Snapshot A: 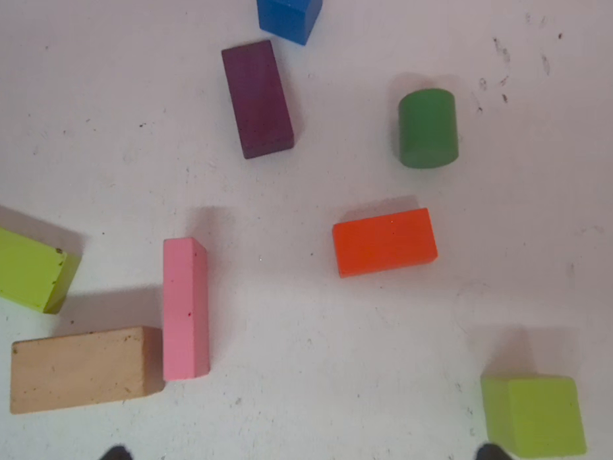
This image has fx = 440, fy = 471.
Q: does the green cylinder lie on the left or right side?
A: Right
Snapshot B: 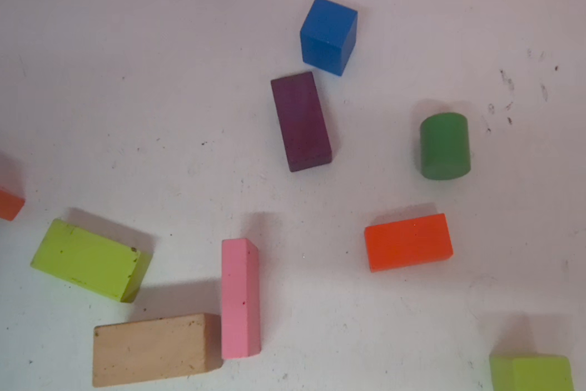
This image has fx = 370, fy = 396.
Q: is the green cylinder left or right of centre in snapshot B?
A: Right
